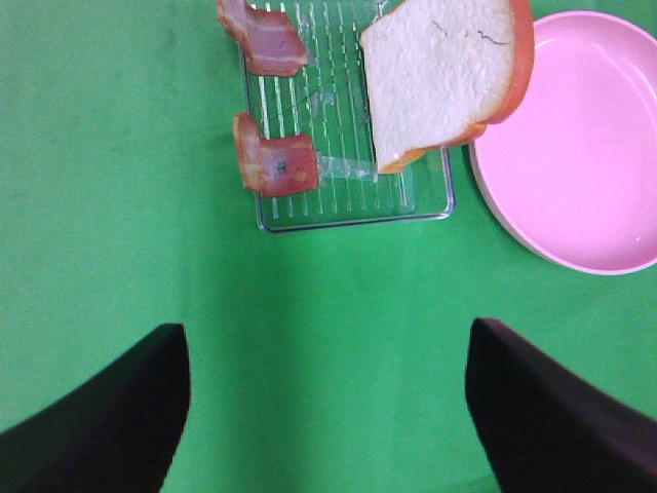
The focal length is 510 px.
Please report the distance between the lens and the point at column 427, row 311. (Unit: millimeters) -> Approx. 384 millimeters.
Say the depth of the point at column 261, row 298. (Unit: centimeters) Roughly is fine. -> Approx. 36 centimeters.
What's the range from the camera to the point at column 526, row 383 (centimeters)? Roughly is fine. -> Approx. 9 centimeters.
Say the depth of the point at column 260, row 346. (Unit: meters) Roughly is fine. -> Approx. 0.35 meters.
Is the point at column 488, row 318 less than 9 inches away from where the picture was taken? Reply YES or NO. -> YES.
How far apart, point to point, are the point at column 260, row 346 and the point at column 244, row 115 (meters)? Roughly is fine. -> Approx. 0.16 meters.
